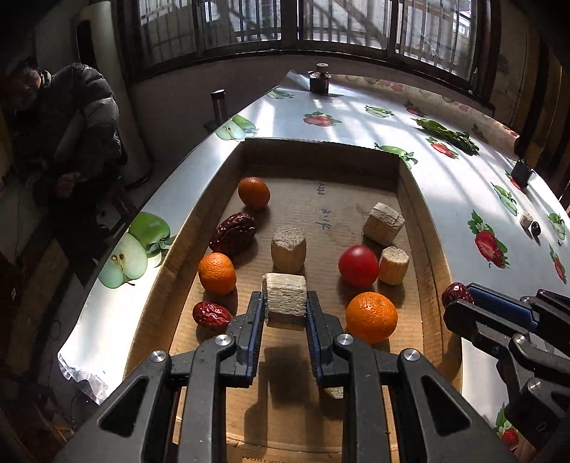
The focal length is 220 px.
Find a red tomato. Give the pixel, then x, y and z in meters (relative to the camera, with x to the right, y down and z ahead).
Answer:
[358,265], at (0.052, 0.018, 0.148)

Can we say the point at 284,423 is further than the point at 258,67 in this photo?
No

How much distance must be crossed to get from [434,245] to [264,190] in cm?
16.3

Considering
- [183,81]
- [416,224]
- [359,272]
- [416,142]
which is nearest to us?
[359,272]

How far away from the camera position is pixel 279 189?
0.786 feet

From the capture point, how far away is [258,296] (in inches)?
4.47

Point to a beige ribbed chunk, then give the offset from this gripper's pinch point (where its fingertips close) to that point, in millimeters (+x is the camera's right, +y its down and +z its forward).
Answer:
[284,298], offset (0, -4, -19)

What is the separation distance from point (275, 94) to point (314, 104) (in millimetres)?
113

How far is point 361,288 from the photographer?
0.16 m

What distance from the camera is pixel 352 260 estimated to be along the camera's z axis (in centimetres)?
14.9

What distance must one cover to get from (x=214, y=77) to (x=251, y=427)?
160.2cm

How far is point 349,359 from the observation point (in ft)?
0.23

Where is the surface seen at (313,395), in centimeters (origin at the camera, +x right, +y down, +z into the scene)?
(1.9, 10.1, 11.5)

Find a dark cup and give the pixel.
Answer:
[521,172]

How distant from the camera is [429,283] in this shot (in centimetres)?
14.8

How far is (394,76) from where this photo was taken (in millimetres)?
863

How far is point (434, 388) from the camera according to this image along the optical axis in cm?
4.7

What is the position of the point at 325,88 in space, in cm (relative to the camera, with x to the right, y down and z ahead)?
(11.9, -44.1, 51.7)

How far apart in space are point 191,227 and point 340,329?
0.14 metres

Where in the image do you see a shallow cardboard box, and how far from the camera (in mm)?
[428,228], 167 mm

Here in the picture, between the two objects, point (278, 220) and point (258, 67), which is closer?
point (278, 220)
